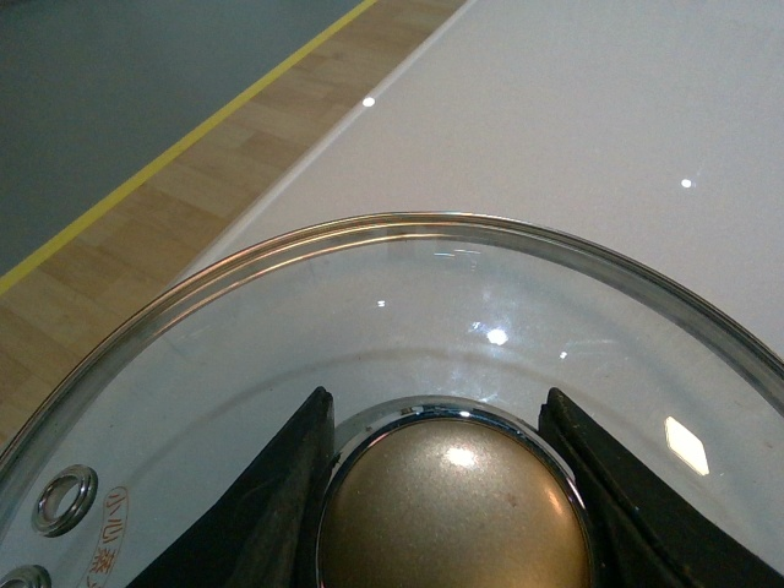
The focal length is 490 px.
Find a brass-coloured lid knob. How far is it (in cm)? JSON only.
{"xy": [447, 502], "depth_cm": 7.4}
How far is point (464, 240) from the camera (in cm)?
18.0
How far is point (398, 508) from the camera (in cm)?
7.3
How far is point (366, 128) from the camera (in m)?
0.29
